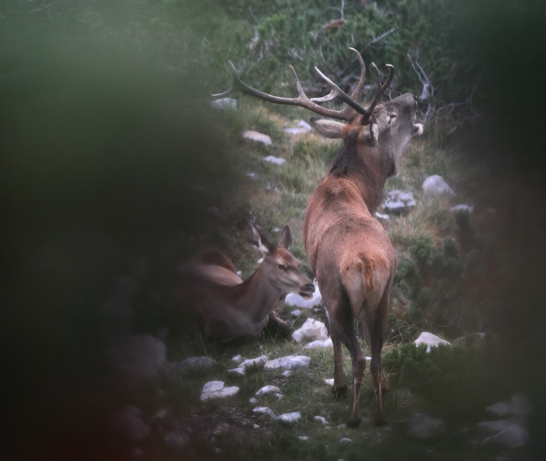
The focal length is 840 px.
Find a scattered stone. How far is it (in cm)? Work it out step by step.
Pixel: (289, 363)
Opposite edges: (264, 366), (310, 360)
Apparent span = √((310 − 264)² + (366 − 360)²) = 46 px
Actual span ≈ 21.1 cm
Depth = focal length × actual span ÷ apparent span = 840 × 21.1 ÷ 46 = 385.3 cm
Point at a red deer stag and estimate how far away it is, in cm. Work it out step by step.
Pixel: (351, 220)
Opposite edges: (351, 48), (356, 425)
Apparent span = √((356 − 351)² + (425 − 48)²) = 377 px
Actual span ≈ 177.4 cm
Depth = focal length × actual span ÷ apparent span = 840 × 177.4 ÷ 377 = 395.3 cm
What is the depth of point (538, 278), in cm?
215.6
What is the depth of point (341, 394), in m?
3.761
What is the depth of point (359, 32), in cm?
404.5
